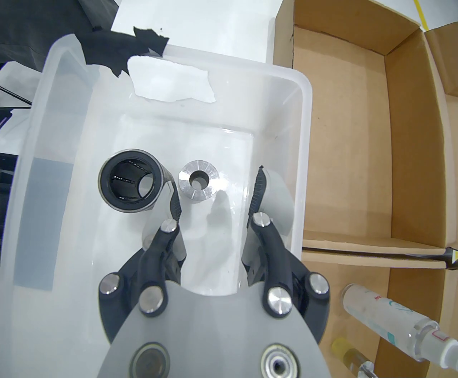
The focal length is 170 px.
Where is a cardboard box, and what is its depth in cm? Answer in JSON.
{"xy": [380, 180], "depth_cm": 23.6}
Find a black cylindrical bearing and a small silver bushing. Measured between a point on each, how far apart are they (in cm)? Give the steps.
Black cylindrical bearing: pixel (132, 179), depth ~ 17.5 cm
Small silver bushing: pixel (198, 179), depth ~ 17.8 cm
Difference across the image ~ 6.7 cm
Depth difference = 17.8 - 17.5 = 0.3 cm
Distance = sqrt(difference across the image**2 + depth difference**2) = sqrt(6.7**2 + 0.3**2) = 6.7 cm
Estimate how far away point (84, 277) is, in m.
0.183
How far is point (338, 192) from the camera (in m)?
0.226
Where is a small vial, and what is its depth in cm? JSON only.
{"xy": [352, 353], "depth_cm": 18.4}
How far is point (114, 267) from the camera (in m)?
0.188
